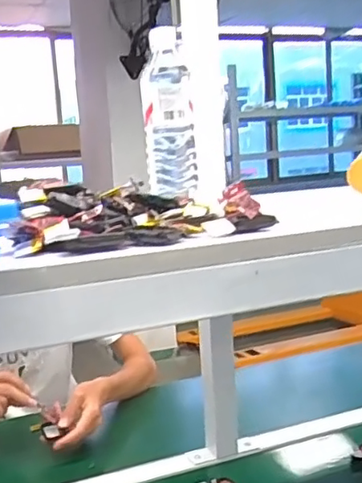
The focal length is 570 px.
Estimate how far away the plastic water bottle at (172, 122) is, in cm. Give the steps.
Edge pixels: (158, 26), (174, 197)
Actual size: about 21.5 cm
Apparent size = sqrt((174 - 158)^2 + (197 - 26)^2) = 172 px
Depth = focal length * actual size / apparent size = 570 * 21.5 / 172 = 71.2 cm
